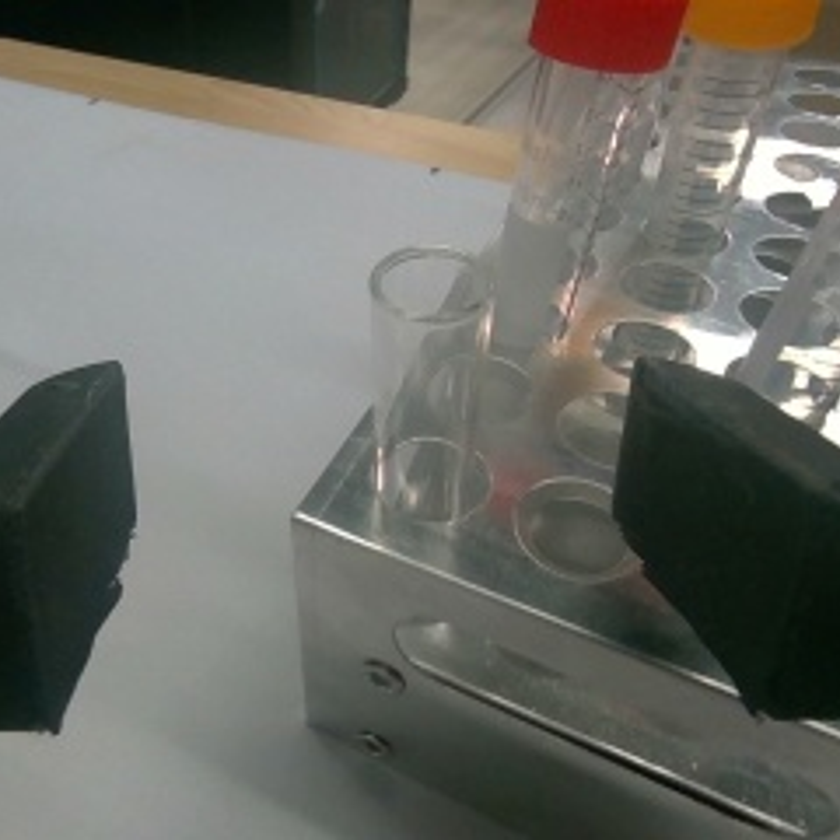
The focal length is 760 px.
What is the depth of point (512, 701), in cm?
12.4
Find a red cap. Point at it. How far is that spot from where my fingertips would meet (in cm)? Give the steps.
Where the fingertips would meet: pixel (381, 464), depth ≈ 11.2 cm
Red cap: pixel (614, 36), depth ≈ 10.6 cm
Forward = object depth - fingertip depth = 10.6 - 11.2 = -0.6 cm
Right of the fingertips ≈ 3.2 cm
Down from the fingertips ≈ -6.0 cm
Straight-line distance = √(forward² + right² + down²) = √((-0.6)² + 3.2² + (-6.0)²) = 6.8 cm
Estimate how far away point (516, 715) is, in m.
0.125
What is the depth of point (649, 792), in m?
0.119
